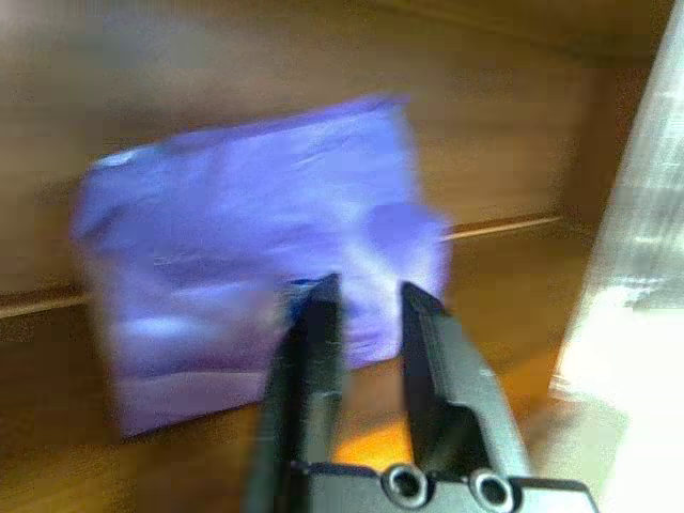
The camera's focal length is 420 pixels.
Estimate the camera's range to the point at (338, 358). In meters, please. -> approx. 0.080 m
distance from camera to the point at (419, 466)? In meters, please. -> approx. 0.080 m
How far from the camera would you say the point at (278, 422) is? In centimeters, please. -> approx. 6.9 cm
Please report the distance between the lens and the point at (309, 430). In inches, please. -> approx. 2.6 in
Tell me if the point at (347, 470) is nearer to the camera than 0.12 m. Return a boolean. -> true
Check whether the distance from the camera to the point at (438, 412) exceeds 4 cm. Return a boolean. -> true
